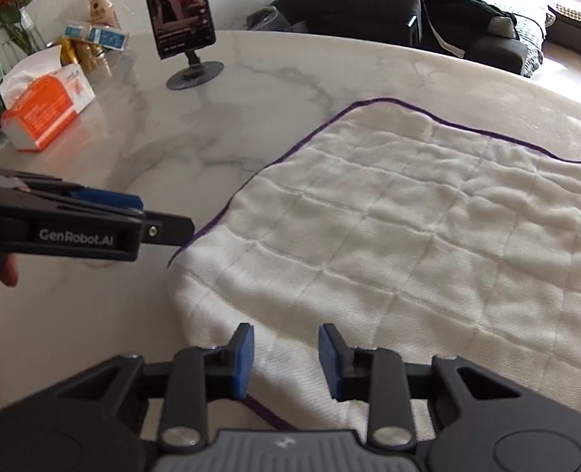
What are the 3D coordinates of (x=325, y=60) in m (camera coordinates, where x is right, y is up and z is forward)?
(0.044, 0.221, 0.416)

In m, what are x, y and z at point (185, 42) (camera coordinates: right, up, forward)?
(-0.130, 0.242, 0.389)

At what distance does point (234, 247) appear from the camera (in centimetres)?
24.0

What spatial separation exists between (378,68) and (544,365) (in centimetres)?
35.3

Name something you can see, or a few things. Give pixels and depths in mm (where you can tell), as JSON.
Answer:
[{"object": "orange tissue box", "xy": [49, 110], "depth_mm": 403}, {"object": "vase", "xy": [6, 41]}, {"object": "stand", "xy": [195, 75], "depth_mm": 442}]

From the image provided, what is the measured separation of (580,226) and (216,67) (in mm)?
460

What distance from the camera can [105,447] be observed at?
4.6cm

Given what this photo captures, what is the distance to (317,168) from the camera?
27.9 cm

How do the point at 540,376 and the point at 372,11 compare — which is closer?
the point at 540,376

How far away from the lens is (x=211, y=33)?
38.6 cm

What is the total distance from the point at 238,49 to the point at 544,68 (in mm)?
2361

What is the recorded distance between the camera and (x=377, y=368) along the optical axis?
8.2 cm

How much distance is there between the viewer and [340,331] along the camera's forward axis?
7.32 inches

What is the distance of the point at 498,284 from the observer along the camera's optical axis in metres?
0.186

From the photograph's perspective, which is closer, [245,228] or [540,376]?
[540,376]

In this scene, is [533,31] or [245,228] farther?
[533,31]

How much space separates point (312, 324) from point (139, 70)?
537 mm

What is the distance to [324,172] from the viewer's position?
0.901 feet
